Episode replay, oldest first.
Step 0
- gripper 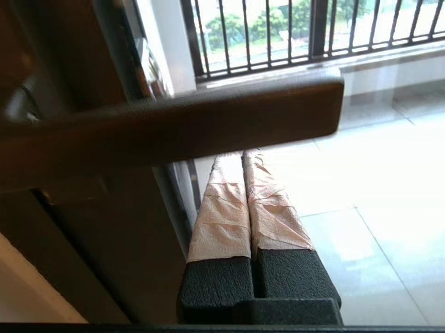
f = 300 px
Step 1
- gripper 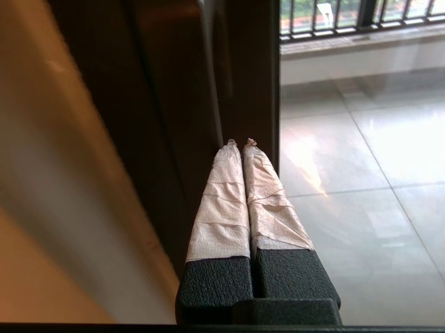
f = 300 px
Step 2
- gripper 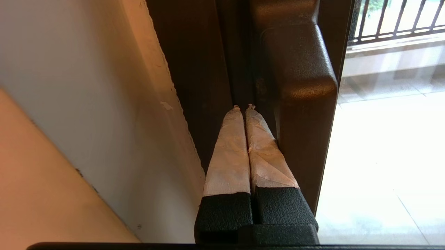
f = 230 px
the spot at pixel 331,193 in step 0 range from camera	4.9 feet
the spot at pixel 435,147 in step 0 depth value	5.4 feet
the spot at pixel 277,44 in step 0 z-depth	5.7 feet
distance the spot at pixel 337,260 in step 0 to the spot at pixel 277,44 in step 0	4.0 feet
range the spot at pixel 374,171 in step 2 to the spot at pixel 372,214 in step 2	0.9 feet
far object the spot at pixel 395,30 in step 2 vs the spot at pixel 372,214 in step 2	the spot at pixel 395,30 in step 2
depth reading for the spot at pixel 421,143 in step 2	4.4 feet
